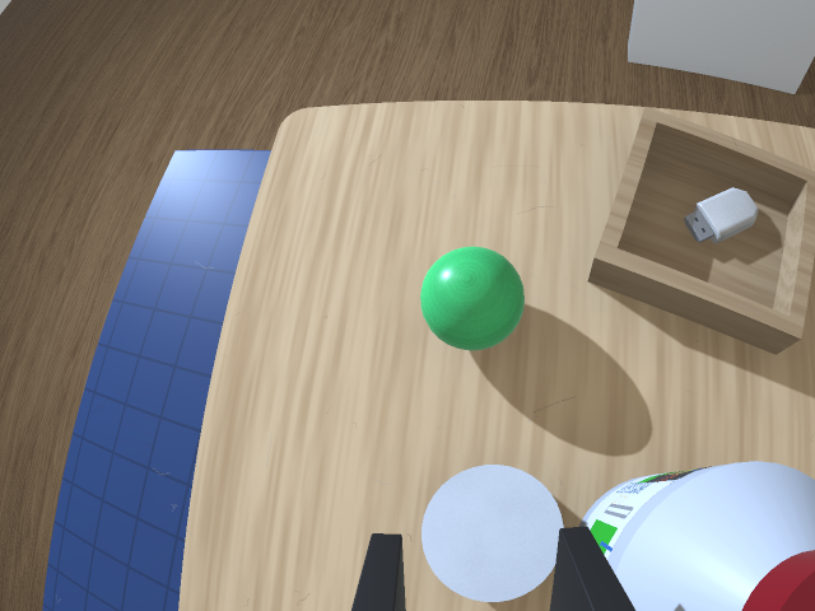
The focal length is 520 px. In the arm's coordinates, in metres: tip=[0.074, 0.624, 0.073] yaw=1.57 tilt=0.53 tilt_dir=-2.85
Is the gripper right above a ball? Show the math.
Ball: pixel (473, 298)
Where the gripper would land: (501, 537)
Gap right in the image ≈ -0.007 m
Gap up in the image ≈ 0.087 m
Image right, in the arm's axes = (cos(yaw), sin(yaw)) = (cos(1.57), sin(1.57)) = (0.001, 1.000)
Image up, in the arm's axes = (-sin(yaw), cos(yaw)) = (-1.000, 0.001)
Move = gap right × image right + gap up × image up = -0.007 × (0.001, 1.000) + 0.087 × (-1.000, 0.001) = (-0.087, -0.007) m
Goal = tip + move = (0.074, 0.624) + (-0.087, -0.007) = (-0.013, 0.617) m
Length of the move = √((-0.087)² + (-0.007)²) = 0.087 m
Lined up (within 0.02 m)? 0.087 ≥ 0.02, so no
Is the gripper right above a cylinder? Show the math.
Cylinder: pixel (492, 532)
Where the gripper would land: (501, 537)
Gap right in the image ≈ -0.003 m
Gap up in the image ≈ 0.002 m
Image right, in the arm's axes = (cos(yaw), sin(yaw)) = (cos(1.57), sin(1.57)) = (0.001, 1.000)
Image up, in the arm's axes = (-sin(yaw), cos(yaw)) = (-1.000, 0.001)
Move = gap right × image right + gap up × image up = -0.003 × (0.001, 1.000) + 0.002 × (-1.000, 0.001) = (-0.002, -0.003) m
Goal = tip + move = (0.074, 0.624) + (-0.002, -0.003) = (0.072, 0.621) m
Length of the move = √((-0.002)² + (-0.003)²) = 0.004 m
Lined up (within 0.02 m)? 0.004 < 0.02, so yes
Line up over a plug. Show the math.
Plug: pixel (722, 215)
Where the gripper would land: (501, 537)
Gap right in the image ≈ 0.111 m
Gap up in the image ≈ 0.131 m
Image right, in the arm's axes = (cos(yaw), sin(yaw)) = (cos(1.57), sin(1.57)) = (0.001, 1.000)
Image up, in the arm's axes = (-sin(yaw), cos(yaw)) = (-1.000, 0.001)
Move = gap right × image right + gap up × image up = 0.111 × (0.001, 1.000) + 0.131 × (-1.000, 0.001) = (-0.131, 0.111) m
Goal = tip + move = (0.074, 0.624) + (-0.131, 0.111) = (-0.057, 0.735) m
Length of the move = √((-0.131)² + 0.111²) = 0.172 m
Lined up already (within 0.02 m)? 0.172 ≥ 0.02, so no
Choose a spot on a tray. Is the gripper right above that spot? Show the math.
Tray: pixel (731, 262)
Where the gripper would land: (501, 537)
Gap right in the image ≈ 0.114 m
Gap up in the image ≈ 0.111 m
Image right, in the arm's axes = (cos(yaw), sin(yaw)) = (cos(1.57), sin(1.57)) = (0.001, 1.000)
Image up, in the arm's axes = (-sin(yaw), cos(yaw)) = (-1.000, 0.001)
Move = gap right × image right + gap up × image up = 0.114 × (0.001, 1.000) + 0.111 × (-1.000, 0.001) = (-0.111, 0.114) m
Goal = tip + move = (0.074, 0.624) + (-0.111, 0.114) = (-0.037, 0.738) m
Length of the move = √((-0.111)² + 0.114²) = 0.159 m
Lined up (within 0.02 m)? 0.159 ≥ 0.02, so no
